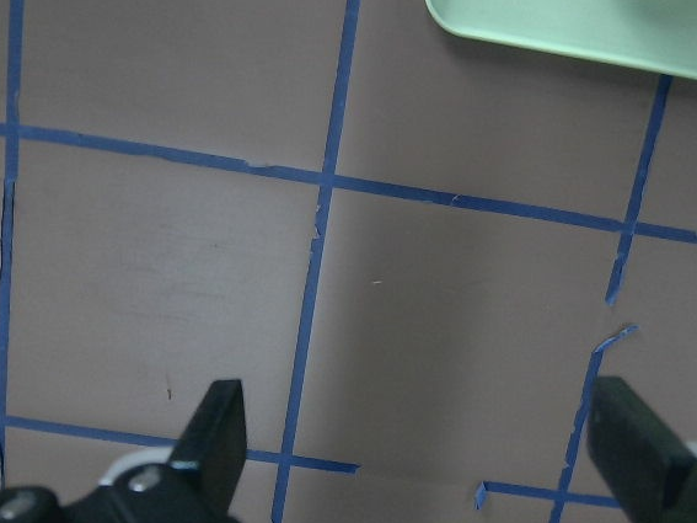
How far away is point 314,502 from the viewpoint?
1.610 feet

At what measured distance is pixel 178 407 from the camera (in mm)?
472

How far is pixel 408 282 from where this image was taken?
1.472ft

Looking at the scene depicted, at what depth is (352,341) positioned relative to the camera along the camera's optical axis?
459 mm

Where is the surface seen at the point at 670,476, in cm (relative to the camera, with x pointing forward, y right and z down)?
(10.4, 6.0, 4.0)

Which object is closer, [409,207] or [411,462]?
[409,207]

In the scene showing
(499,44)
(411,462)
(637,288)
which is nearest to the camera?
(499,44)

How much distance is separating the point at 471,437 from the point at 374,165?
0.778 ft

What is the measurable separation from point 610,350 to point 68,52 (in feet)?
1.54

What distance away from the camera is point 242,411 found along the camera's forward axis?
0.15 m

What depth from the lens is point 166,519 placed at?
0.284 feet

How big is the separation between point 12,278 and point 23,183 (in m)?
0.07

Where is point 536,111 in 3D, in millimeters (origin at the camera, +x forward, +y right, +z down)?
(419, 140, -111)

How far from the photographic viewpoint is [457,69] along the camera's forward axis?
41.5cm

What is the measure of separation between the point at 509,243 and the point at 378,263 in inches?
4.06

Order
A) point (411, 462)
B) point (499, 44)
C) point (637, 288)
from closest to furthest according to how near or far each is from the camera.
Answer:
point (499, 44), point (637, 288), point (411, 462)

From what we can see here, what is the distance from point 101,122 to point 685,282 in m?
0.46

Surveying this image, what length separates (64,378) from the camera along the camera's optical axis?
0.47m

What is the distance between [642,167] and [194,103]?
0.34m

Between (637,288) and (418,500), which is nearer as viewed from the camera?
(637,288)

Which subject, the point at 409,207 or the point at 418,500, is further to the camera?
the point at 418,500

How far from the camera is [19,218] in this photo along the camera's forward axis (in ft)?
1.46

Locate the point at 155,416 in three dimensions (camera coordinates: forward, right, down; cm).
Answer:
(47.4, -15.6, 12.5)
